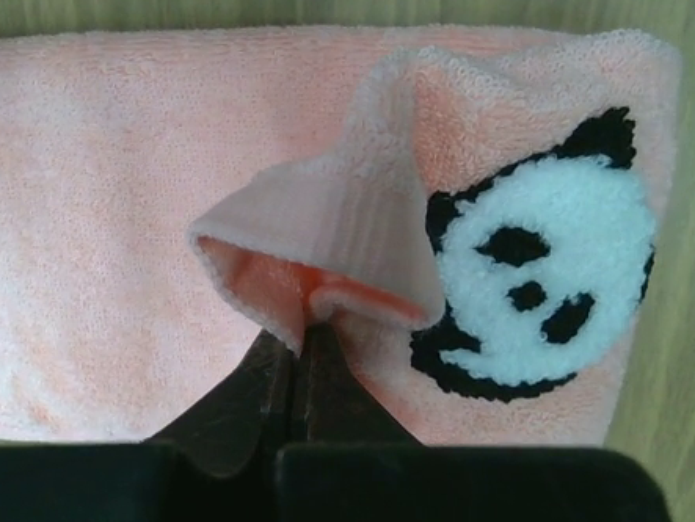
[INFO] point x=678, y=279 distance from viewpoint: 16 centimetres
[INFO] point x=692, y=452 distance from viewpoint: 18 centimetres
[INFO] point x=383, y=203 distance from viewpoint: 11 centimetres
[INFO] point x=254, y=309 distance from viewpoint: 12 centimetres
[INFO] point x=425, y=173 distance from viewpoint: 12 centimetres
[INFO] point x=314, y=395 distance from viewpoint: 10 centimetres
